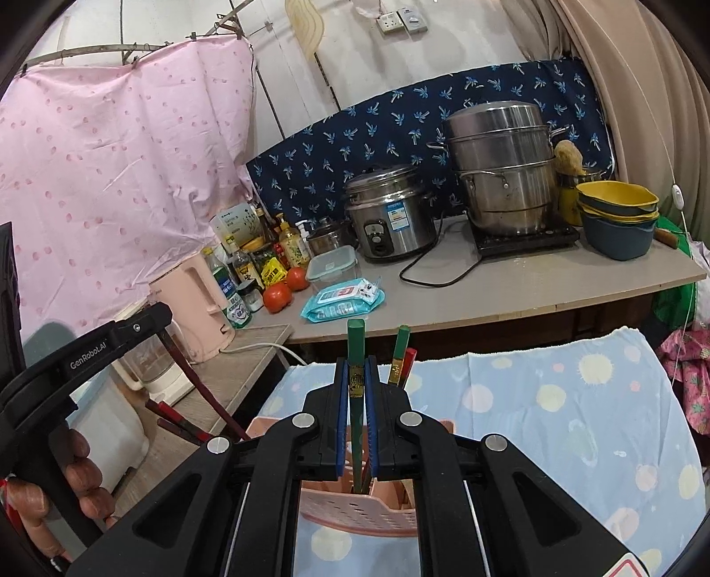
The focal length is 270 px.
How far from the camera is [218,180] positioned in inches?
36.06

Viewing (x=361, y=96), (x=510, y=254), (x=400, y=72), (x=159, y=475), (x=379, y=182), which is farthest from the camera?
(x=361, y=96)

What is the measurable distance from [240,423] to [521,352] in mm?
512

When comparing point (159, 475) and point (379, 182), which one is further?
point (379, 182)

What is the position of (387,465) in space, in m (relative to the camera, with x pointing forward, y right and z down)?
(0.063, 0.008, 0.045)

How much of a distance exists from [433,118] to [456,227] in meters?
0.40

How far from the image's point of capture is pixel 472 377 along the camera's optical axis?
0.37 meters

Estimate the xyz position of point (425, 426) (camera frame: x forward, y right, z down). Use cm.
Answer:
(7.3, 2.0, 3.8)

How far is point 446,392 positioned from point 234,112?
1233 millimetres

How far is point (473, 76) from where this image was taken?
24.88 inches

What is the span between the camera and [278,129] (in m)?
1.03

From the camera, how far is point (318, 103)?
3.040ft

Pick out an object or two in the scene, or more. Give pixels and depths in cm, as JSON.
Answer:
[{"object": "pale blue dotted cloth", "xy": [554, 399], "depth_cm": 28.0}, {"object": "green chopstick", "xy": [356, 355], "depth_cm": 11.2}, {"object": "pink perforated utensil holder", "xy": [359, 510], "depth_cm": 17.2}]

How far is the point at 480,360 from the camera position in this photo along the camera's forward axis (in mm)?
403

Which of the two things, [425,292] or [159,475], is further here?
[425,292]

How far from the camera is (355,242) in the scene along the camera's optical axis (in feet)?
3.36

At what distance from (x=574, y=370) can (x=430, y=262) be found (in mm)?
484

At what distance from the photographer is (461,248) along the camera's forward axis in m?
0.73
